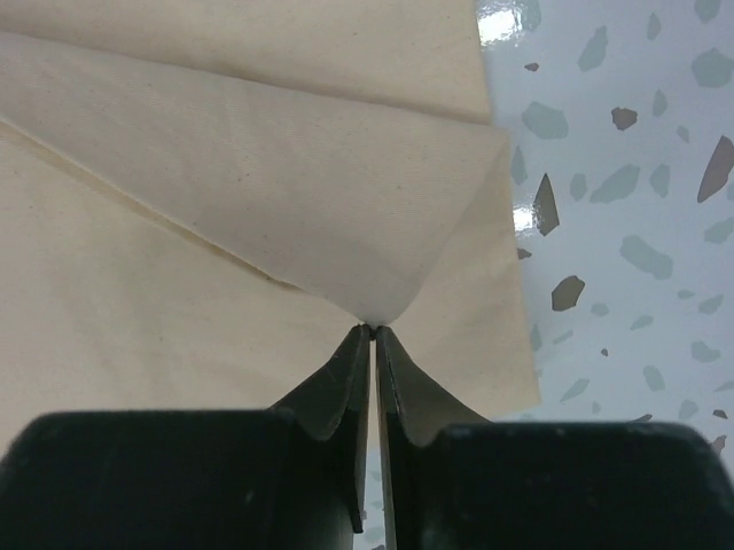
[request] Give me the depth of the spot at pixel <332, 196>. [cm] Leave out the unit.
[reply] 18.0
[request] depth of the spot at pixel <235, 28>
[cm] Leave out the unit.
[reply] 15.9
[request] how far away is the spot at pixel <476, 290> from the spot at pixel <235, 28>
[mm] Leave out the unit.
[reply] 142
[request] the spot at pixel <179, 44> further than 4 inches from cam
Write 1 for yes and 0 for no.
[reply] 1
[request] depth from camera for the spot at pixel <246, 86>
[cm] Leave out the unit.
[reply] 16.4
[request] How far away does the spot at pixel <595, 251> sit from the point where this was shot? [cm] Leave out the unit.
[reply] 20.4
